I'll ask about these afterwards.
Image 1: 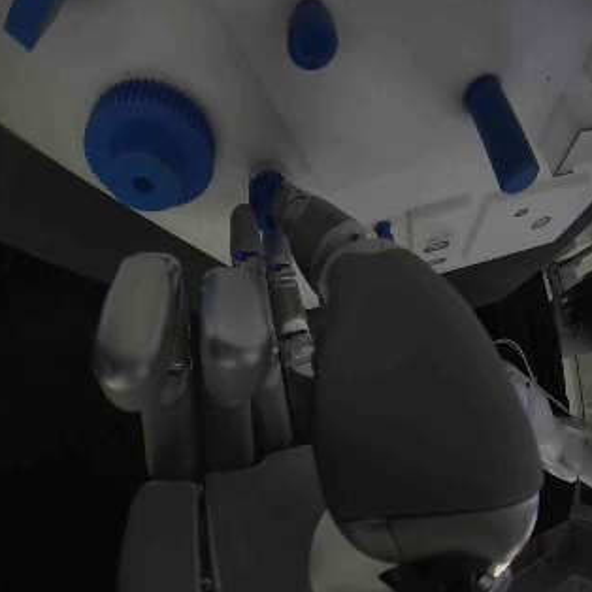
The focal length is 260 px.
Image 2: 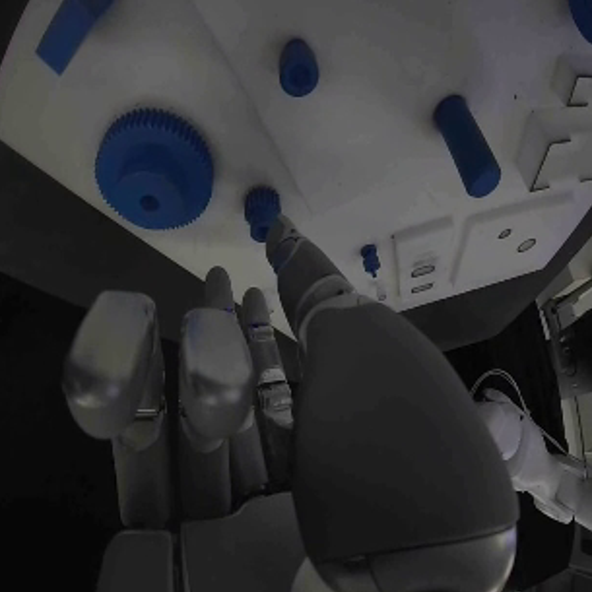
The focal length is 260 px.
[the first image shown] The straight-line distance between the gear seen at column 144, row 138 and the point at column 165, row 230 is 10.2cm.
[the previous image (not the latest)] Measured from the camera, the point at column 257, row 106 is 9.7cm away.
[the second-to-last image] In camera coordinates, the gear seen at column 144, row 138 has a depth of 8.5cm.
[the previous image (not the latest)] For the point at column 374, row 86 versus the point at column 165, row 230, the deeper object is the point at column 165, row 230.
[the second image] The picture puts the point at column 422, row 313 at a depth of 35.9cm.
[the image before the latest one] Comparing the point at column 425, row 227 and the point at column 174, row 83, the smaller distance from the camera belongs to the point at column 174, row 83.
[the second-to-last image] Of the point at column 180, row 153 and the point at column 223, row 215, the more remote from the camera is the point at column 223, row 215.
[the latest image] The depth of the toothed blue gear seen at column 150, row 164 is 10.5cm.
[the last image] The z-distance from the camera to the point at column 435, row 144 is 11.6cm.
